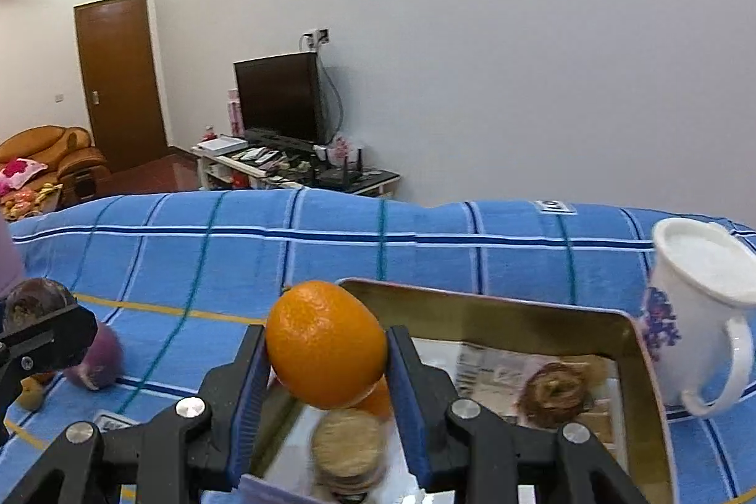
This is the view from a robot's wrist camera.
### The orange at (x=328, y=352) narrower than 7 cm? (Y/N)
Y

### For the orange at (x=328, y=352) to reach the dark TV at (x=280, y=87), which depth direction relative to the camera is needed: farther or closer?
Farther

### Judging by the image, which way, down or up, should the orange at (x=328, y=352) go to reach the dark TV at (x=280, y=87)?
Up

